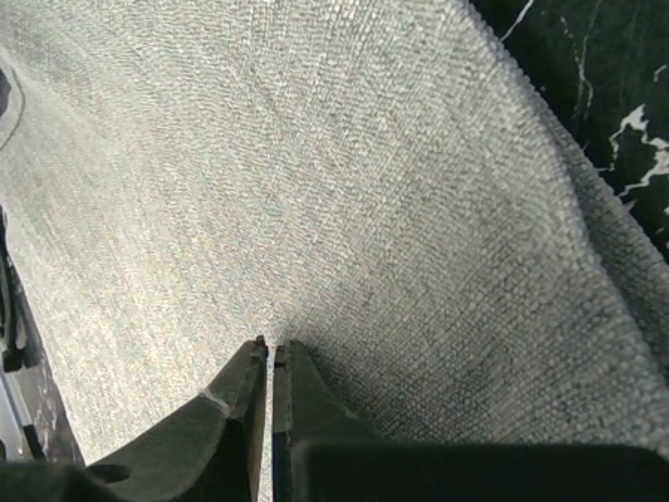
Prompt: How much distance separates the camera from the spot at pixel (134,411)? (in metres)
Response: 0.237

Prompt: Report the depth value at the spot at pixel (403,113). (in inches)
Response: 4.1

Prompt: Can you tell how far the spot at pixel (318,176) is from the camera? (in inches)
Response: 4.9

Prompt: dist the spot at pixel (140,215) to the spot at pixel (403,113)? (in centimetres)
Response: 12.8

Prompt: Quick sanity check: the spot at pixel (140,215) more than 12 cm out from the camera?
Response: yes

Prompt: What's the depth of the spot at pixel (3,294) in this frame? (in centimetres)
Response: 50.2

